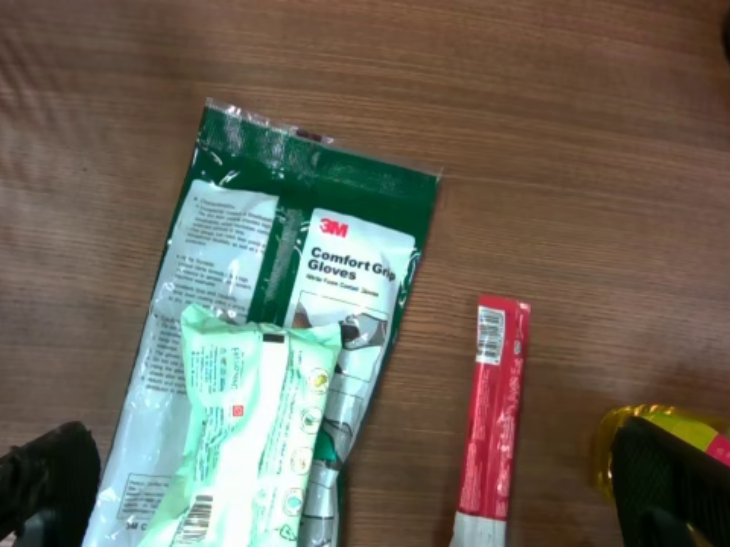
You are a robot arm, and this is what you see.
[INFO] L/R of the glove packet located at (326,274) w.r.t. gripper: left
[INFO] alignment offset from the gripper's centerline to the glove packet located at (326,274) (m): left by 0.016, down by 0.047
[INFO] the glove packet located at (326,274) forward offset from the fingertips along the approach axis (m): 0.172
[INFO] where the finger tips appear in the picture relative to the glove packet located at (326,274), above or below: below
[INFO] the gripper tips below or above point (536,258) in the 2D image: below
